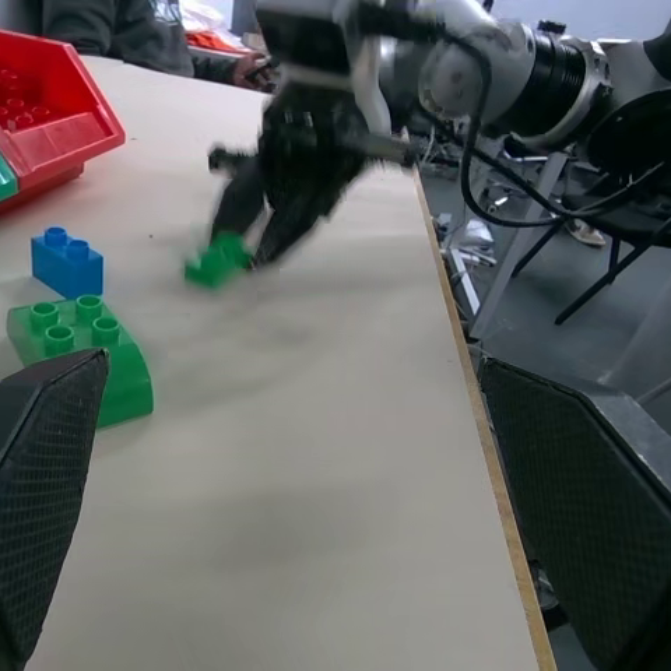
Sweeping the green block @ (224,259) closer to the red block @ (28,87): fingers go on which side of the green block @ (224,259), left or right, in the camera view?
right

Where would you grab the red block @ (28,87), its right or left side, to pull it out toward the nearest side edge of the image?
left

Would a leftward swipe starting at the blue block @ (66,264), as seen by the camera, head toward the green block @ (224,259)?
no

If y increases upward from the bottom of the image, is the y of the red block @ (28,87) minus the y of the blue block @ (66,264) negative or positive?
positive

